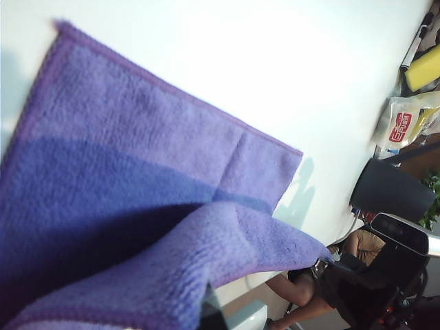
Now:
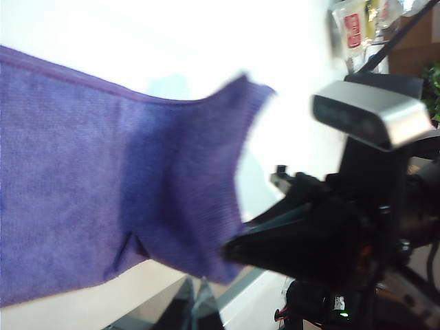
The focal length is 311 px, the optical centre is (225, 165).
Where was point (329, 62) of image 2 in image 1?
[366, 144]
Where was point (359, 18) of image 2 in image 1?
[411, 120]
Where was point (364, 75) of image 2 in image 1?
[386, 166]
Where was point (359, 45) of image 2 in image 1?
[399, 141]
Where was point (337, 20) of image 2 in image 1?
[391, 112]
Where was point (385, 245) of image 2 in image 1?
out of view
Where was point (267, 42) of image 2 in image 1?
[339, 117]
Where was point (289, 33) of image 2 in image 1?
[355, 113]
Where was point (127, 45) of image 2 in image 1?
[254, 100]
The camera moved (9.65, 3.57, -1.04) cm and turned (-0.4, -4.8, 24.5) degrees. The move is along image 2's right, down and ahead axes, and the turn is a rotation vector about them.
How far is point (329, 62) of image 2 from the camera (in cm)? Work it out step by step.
In image 1: (366, 144)
Lens distortion: small
With the camera's turn undone = (366, 144) rotated by (0.4, 4.8, -24.5) degrees = (375, 76)
Parallax in x = 375 - 329 = 46 px
Pixels from centre = 375 - 225 = 150 px
Depth = (focal length × move right - pixels from centre × move ahead) / parallax = (311 × 9.65 - 150 × (-1.04)) / 46 = (3001.15 - (-156)) / 46 = 3157.15 / 46 = 68.6 cm
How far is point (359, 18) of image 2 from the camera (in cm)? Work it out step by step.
In image 1: (411, 120)
Lens distortion: small
With the camera's turn undone = (411, 120) rotated by (0.4, 4.8, -24.5) degrees = (409, 33)
Parallax in x = 409 - 359 = 50 px
Pixels from centre = 409 - 225 = 184 px
Depth = (focal length × move right - pixels from centre × move ahead) / parallax = (311 × 9.65 - 184 × (-1.04)) / 50 = (3001.15 - (-191.36)) / 50 = 3192.51 / 50 = 63.9 cm
